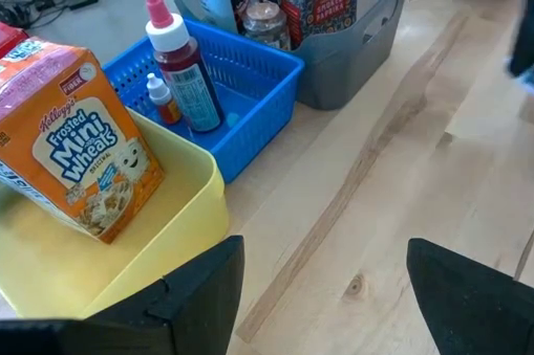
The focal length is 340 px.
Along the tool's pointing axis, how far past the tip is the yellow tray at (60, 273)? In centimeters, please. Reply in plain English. Projected onto the approach axis, the distance from the fingertips to the yellow tray at (60, 273) comes to 11 centimeters.
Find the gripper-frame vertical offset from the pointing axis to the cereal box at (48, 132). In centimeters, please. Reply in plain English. The up/down offset of the cereal box at (48, 132) from the tool axis, in gripper coordinates, is 2 centimeters up.
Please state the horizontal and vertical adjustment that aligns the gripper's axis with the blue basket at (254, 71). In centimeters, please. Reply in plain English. Aligning the claw with the blue basket at (254, 71) in the gripper's frame takes 5 centimeters to the left and 5 centimeters up.
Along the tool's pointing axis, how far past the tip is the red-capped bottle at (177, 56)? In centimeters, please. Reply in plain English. Projected onto the approach axis, the distance from the fingertips to the red-capped bottle at (177, 56) comes to 17 centimeters.
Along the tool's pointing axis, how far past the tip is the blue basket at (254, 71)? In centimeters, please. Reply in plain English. Projected onto the approach axis, the distance from the fingertips to the blue basket at (254, 71) comes to 22 centimeters.
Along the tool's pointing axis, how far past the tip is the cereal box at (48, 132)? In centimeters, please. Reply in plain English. Projected onto the approach axis, the distance from the fingertips to the cereal box at (48, 132) comes to 9 centimeters.
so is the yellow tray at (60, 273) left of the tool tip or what Yep.
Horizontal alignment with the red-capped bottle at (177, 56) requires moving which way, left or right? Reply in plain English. The red-capped bottle at (177, 56) is positioned to the gripper's left.
